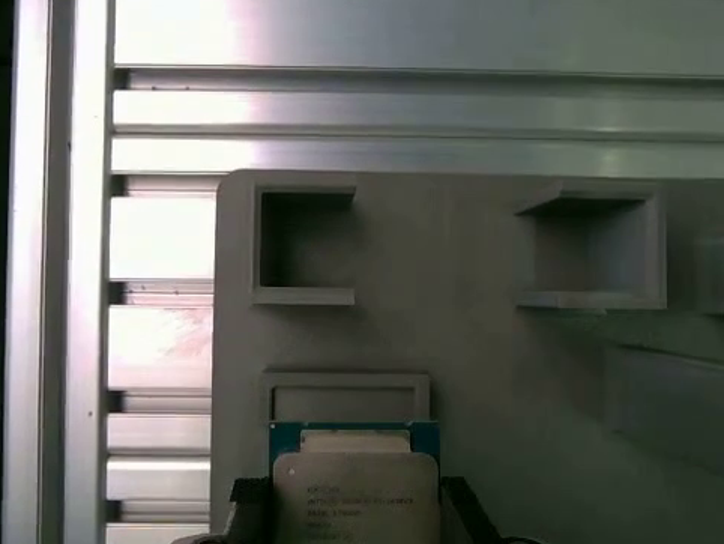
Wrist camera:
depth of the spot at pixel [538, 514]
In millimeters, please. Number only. 219
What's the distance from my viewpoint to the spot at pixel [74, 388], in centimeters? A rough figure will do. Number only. 21
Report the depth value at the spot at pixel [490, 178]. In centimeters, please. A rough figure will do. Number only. 22
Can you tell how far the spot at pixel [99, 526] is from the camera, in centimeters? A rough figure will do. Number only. 21
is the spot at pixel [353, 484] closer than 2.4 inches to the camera No
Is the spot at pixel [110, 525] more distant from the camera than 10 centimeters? Yes
